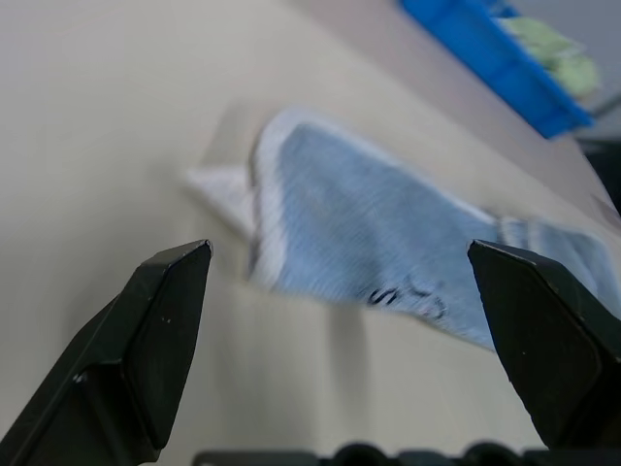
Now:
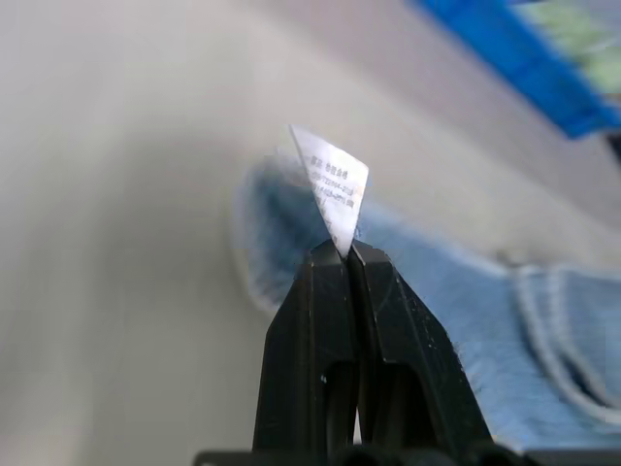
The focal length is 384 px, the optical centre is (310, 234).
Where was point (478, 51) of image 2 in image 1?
[459, 55]
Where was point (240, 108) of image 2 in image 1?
[262, 63]
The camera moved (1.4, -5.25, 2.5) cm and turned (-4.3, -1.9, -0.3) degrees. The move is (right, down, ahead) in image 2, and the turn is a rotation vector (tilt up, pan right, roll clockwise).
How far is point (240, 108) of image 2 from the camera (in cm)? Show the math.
Same point in image 1: (262, 63)
Lens distortion: small
With the camera's turn undone = (262, 63) rotated by (4.3, 1.9, 0.3) degrees = (274, 28)
Parallax in y = 28 - 108 = -80 px
Pixels from centre = 28 - 234 = -206 px
Depth = (focal length * move down - pixels from centre * move ahead) / parallax = (384 * (-5.25) - (-206) * 2.5) / (-80) = (-2016 - (-515)) / (-80) = -1501 / (-80) = 18.8 cm
